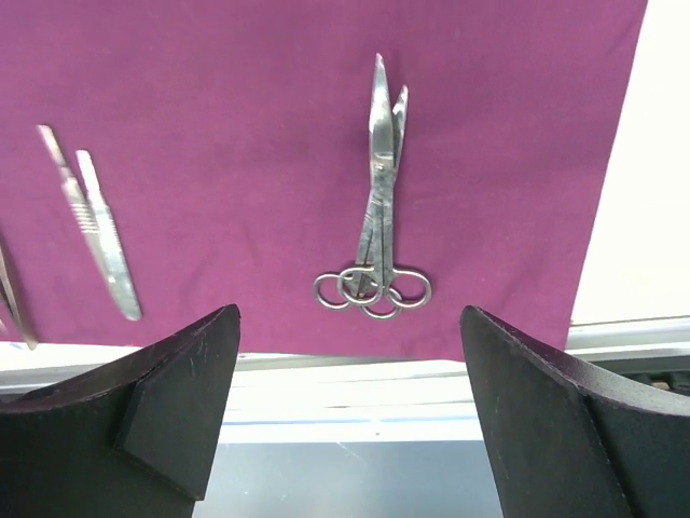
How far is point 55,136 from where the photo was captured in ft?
0.729

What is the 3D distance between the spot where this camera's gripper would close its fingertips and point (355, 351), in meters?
0.141

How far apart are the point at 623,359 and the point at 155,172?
292mm

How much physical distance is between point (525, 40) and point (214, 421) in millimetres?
175

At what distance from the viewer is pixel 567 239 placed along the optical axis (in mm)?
211

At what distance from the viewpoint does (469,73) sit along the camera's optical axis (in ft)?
0.570

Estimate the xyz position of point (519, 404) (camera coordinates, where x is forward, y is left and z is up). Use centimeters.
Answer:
(9.7, -3.8, -3.2)

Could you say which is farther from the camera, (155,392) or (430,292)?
(430,292)

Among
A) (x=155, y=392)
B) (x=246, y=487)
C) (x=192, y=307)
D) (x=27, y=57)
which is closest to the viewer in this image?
(x=155, y=392)

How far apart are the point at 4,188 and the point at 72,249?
4.9 centimetres

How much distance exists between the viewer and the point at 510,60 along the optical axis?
169 mm

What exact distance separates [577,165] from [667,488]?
163mm

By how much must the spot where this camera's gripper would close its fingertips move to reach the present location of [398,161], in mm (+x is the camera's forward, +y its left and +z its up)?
(51, -22, 67)

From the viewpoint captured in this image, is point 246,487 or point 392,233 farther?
point 246,487

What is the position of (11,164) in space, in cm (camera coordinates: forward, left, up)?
(23.7, 19.4, 5.7)

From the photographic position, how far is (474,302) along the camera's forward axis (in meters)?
0.244

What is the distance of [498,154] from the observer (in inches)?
7.54

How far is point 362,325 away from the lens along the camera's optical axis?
10.61 inches

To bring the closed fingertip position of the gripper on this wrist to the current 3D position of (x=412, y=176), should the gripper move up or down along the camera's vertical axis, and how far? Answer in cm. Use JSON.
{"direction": "up", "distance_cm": 6.1}

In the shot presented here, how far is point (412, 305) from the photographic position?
25.0cm

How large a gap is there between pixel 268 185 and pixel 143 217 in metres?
0.084

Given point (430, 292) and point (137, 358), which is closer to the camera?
point (137, 358)

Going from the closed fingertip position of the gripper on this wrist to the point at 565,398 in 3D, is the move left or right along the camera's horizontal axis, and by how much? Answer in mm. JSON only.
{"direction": "right", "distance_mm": 40}

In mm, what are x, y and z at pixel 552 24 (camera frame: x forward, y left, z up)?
(159, -75, 91)

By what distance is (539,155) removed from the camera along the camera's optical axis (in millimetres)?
189

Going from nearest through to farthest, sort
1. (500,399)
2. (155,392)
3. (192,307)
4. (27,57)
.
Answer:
(155,392), (500,399), (27,57), (192,307)
